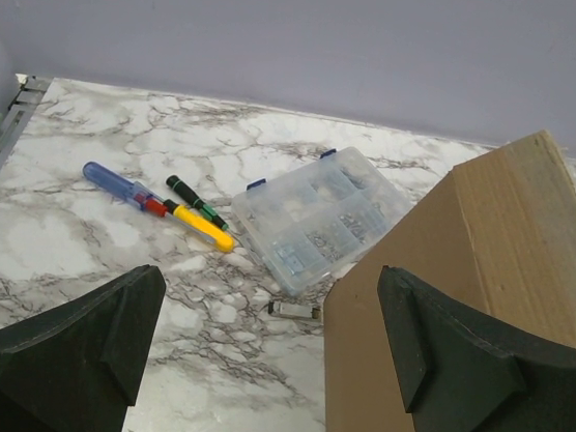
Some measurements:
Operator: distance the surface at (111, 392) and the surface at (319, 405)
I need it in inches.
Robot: 13.1
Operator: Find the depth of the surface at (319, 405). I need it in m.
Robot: 0.398
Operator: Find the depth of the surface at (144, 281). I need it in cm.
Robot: 13.1
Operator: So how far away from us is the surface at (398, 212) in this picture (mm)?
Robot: 515
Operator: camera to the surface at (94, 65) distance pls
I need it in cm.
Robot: 60.5
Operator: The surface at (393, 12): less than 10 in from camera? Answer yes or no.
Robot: No.
